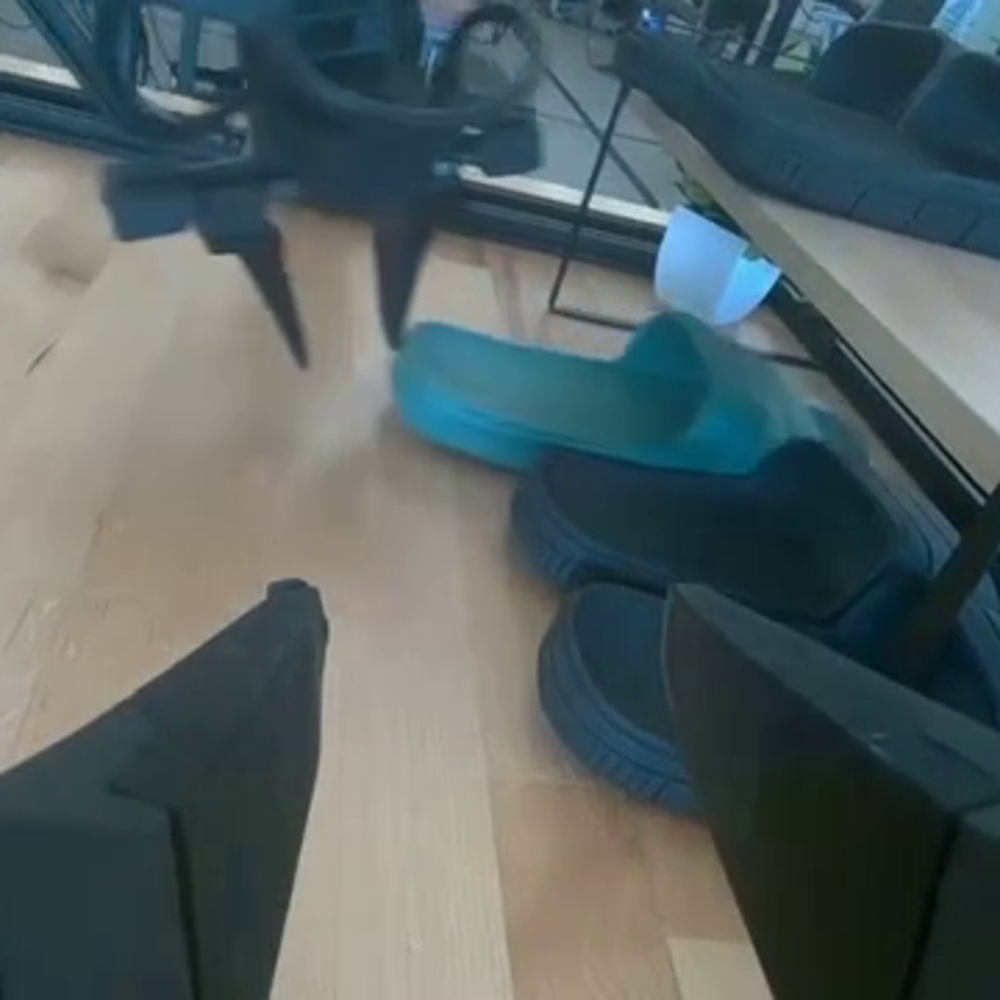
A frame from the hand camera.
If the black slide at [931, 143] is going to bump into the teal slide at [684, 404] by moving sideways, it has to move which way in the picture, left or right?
left
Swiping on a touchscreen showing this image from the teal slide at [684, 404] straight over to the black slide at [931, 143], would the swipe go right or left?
right
